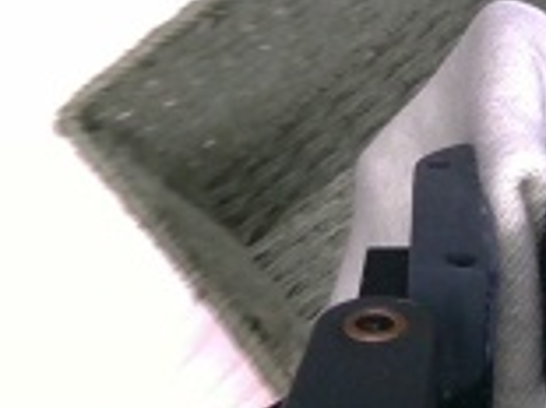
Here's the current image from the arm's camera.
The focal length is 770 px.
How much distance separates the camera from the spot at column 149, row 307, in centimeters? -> Roughly 36 cm.
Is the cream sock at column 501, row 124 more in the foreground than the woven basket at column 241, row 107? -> Yes
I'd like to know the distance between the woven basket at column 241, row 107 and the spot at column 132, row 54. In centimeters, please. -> Somewhere around 7 cm.
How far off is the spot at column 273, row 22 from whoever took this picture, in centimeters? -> Around 28 cm.
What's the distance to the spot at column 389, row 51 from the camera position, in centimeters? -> It's 34 cm away.
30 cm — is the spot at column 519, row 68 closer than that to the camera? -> Yes
